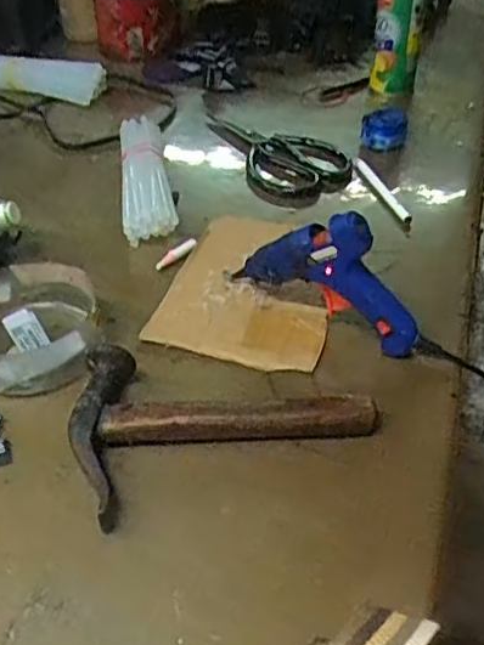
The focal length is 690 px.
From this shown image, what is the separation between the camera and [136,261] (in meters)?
0.580

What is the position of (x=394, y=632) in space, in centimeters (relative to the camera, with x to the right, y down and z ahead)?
(7.1, 14.4, 31.9)

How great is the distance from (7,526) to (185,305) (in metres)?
0.201

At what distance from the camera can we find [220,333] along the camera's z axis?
0.497 metres

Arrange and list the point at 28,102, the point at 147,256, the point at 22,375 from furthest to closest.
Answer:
the point at 28,102, the point at 147,256, the point at 22,375

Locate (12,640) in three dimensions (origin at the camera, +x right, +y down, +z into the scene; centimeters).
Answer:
(-11.3, 15.7, 34.5)

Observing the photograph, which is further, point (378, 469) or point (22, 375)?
point (22, 375)

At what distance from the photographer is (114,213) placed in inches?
23.83

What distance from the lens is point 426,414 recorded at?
44.7 centimetres

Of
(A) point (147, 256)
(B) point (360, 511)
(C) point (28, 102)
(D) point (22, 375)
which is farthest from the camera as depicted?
(C) point (28, 102)

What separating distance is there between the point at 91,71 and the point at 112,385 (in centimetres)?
48.3

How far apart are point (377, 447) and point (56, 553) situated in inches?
7.77

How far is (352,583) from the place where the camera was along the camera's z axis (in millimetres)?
370

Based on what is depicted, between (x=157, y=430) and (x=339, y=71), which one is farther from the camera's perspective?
(x=339, y=71)

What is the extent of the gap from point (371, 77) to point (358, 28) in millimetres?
68

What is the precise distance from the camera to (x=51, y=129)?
2.528 ft

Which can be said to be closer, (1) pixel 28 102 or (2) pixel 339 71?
(1) pixel 28 102

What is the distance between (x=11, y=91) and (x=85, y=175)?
0.735 feet

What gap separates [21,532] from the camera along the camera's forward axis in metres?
0.389

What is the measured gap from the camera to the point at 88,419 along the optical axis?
418 mm

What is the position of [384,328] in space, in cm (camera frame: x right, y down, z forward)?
(9.8, 0.4, 47.1)

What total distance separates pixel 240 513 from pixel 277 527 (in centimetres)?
2.3

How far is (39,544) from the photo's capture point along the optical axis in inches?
15.05
